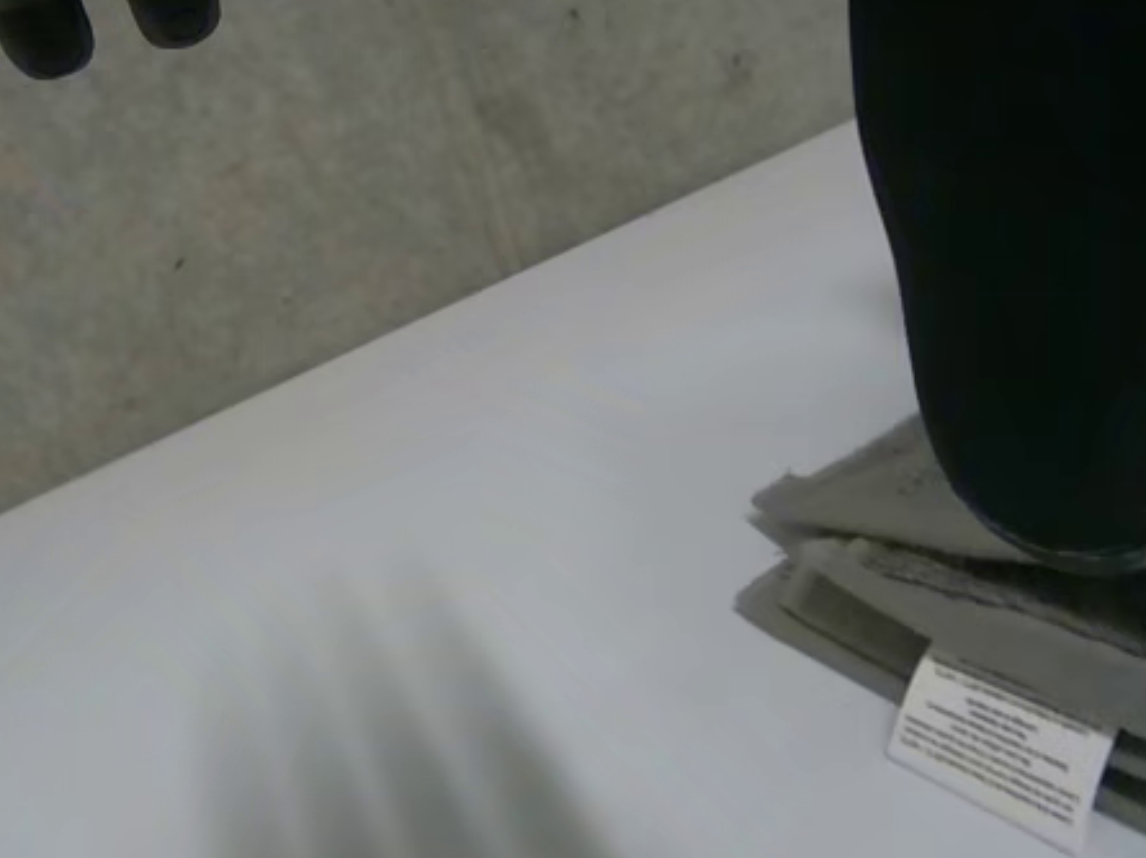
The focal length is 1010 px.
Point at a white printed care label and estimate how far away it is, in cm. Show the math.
Location: (972, 730)
Opposite edges: (977, 805), (1028, 695)
Apparent size = sqrt((1028 - 977)^2 + (805 - 695)^2) = 121 px
Real size: about 2.9 cm
Depth = focal length * real size / apparent size = 1010 * 2.9 / 121 = 24.2 cm
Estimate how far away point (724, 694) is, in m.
0.296
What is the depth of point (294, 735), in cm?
35.1
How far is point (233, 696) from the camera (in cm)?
38.5
